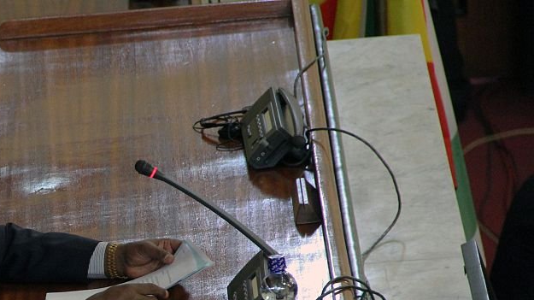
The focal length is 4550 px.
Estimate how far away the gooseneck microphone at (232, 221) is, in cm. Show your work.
Edges: (135, 162), (278, 254)
Actual size across the line of sight ≈ 31.4 cm
Size in pixels = √((278 − 135)² + (254 − 162)²) = 170 px
Depth = focal length × actual size ÷ size in pixels = 4550 × 31.4 ÷ 170 = 840.4 cm
